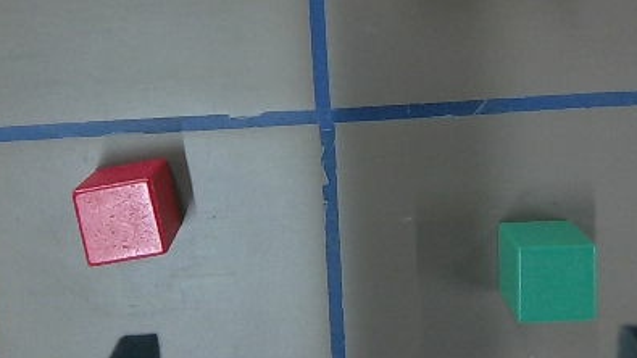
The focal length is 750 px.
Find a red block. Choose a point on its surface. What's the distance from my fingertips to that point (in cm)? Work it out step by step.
Where the fingertips would meet: at (383, 346), depth ≈ 16.0 cm
Red block: at (129, 208), depth ≈ 45.0 cm
Ahead = object depth - fingertip depth = 45.0 - 16.0 = 29.0 cm
Right of the fingertips ≈ -13.0 cm
Down from the fingertips ≈ 2.1 cm
Straight-line distance = √(ahead² + right² + down²) = √(29.0² + (-13.0)² + 2.1²) = 31.8 cm
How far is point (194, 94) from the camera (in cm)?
49.3
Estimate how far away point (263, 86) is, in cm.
49.3
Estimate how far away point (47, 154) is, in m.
0.496
